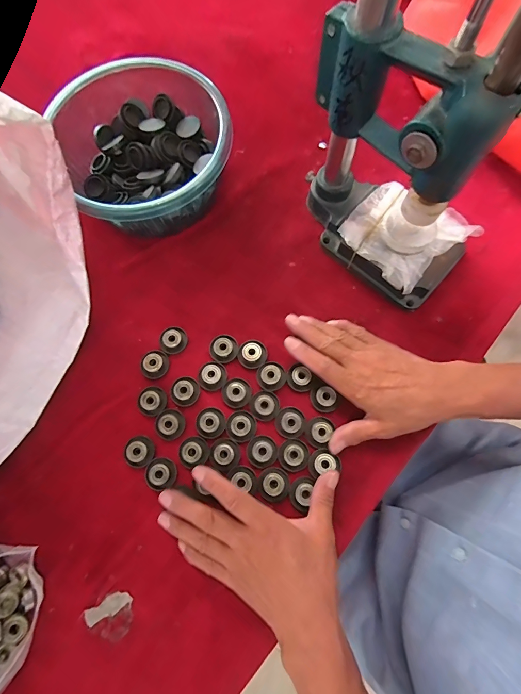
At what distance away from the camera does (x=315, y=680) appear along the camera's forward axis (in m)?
0.262

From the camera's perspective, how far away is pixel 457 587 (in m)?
0.293

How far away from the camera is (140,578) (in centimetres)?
34.4

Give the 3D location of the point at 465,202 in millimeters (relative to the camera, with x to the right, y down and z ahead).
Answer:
(261, -184, 432)

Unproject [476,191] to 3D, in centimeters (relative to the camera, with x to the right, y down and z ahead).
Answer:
(27.6, -19.9, 43.3)

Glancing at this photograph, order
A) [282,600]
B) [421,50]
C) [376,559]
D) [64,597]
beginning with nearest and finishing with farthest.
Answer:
[421,50], [282,600], [64,597], [376,559]

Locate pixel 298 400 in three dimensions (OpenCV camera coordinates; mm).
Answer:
(43, 60, 378)

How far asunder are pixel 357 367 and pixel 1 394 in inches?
15.66

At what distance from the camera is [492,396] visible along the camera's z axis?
12.13 inches

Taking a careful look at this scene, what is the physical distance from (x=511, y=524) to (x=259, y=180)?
0.457 m

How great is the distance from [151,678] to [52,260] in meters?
0.454

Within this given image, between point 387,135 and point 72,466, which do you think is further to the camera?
point 72,466

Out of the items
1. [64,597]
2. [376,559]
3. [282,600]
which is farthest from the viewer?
[376,559]

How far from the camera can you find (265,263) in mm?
424

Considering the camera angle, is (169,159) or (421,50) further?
(169,159)

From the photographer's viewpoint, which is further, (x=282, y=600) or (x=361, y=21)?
(x=282, y=600)

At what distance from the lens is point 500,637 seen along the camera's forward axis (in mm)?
235

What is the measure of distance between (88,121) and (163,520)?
489 millimetres

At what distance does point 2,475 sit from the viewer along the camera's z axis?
0.355m

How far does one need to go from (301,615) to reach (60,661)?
238 mm

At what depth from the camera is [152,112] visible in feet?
1.425

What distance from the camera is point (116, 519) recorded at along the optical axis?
35.5cm

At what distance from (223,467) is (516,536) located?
0.258 meters
